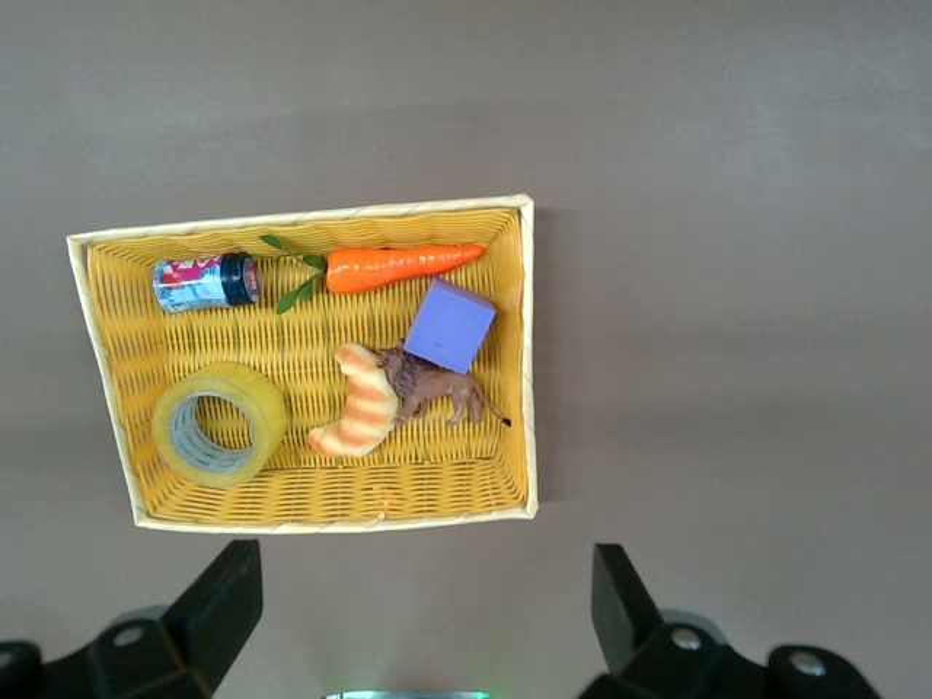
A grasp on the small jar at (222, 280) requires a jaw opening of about 4.2 cm.
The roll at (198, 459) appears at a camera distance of 54.0 cm.
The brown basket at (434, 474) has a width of 38.2 cm.
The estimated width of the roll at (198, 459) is 12.1 cm.
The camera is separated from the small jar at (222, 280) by 48.6 cm.
